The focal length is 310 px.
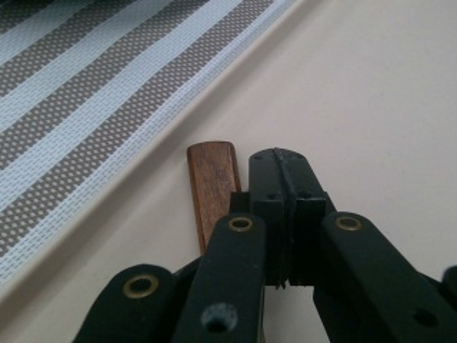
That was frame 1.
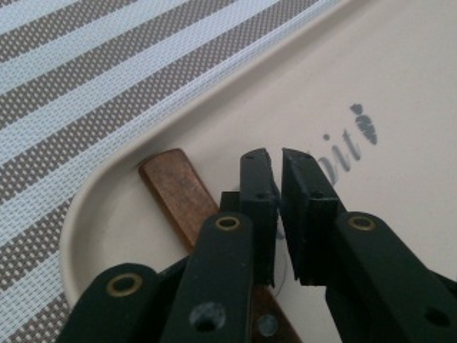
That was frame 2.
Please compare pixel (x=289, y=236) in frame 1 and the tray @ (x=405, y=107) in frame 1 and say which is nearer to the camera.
Pixel (x=289, y=236) in frame 1, by the look of it.

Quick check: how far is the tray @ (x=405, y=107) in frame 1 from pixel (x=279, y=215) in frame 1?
Roughly 99 mm in a straight line.

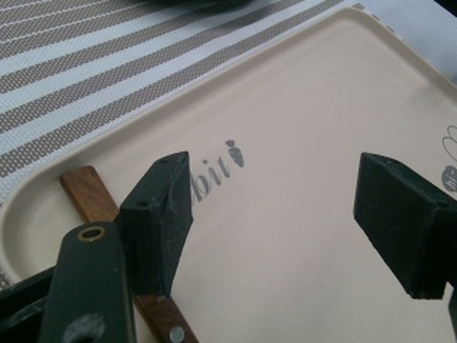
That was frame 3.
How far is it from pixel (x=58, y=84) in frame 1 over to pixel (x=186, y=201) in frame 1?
Straight line: 69 mm.

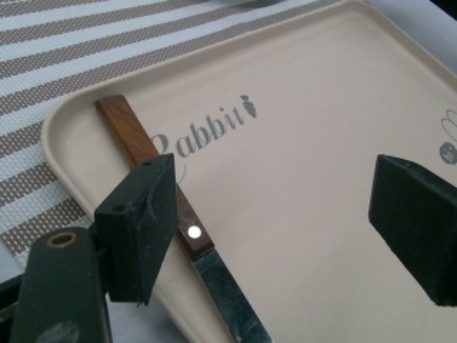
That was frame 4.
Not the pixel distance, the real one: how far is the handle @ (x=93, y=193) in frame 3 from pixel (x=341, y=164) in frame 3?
About 163 mm.

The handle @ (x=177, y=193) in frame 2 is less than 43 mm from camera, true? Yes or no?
no

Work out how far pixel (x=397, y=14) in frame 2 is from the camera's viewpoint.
Its depth is about 164 mm.

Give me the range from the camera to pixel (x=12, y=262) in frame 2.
It's about 96 mm away.

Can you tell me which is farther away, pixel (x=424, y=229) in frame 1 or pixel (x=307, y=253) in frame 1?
I'd go with pixel (x=424, y=229) in frame 1.

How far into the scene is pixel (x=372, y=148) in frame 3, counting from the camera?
I'd estimate 239 mm.

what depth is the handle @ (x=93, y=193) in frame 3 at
Maybe 147 mm.

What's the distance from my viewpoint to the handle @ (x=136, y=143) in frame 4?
I'd estimate 158 mm.

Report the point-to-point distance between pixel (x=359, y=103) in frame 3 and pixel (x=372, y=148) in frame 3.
Roughly 46 mm.

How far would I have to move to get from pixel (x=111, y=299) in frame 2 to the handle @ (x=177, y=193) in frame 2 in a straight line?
47 mm

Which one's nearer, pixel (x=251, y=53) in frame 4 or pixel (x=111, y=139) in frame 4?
It's pixel (x=111, y=139) in frame 4.

